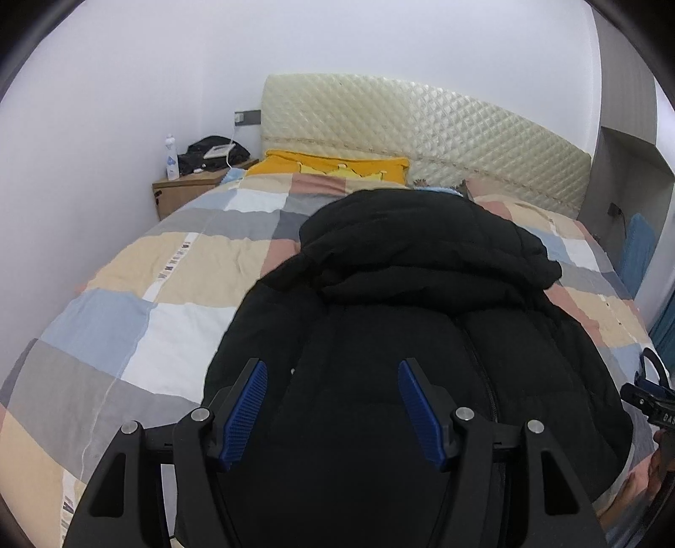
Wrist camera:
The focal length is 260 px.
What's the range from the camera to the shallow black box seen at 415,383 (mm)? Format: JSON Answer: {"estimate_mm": null}
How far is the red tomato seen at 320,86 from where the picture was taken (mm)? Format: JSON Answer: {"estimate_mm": null}
Depth estimate for the spot at 476,152, please. Use mm. Format: JSON Answer: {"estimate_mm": 920}
ok so the spot at 267,209 and the bed seen at 169,274, which one is further away from the camera in this shot
Format: JSON Answer: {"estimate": "spot at 267,209"}
